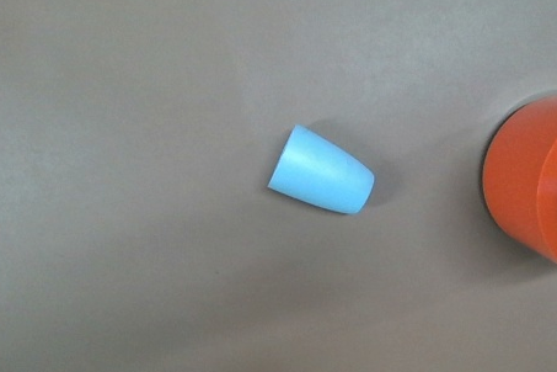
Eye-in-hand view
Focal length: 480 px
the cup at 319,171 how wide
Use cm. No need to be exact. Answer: 7
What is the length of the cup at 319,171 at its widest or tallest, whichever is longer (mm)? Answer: 107
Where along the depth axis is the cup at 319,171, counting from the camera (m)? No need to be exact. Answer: 0.51
